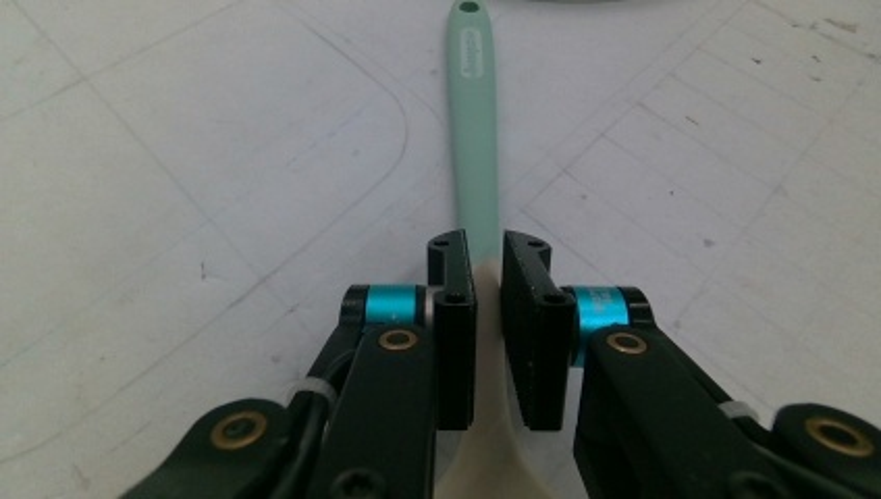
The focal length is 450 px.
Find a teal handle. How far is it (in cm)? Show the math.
Location: (468, 48)
Edge pixels: (450, 133), (496, 130)
Size in the image = √((496 - 450)² + (133 - 130)²) = 46 px
True size ≈ 1.4 cm
Depth = focal length × true size / size in the image = 450 × 1.4 / 46 = 13.7 cm
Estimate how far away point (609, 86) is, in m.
0.15
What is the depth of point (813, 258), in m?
0.12
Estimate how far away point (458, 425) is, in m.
0.08
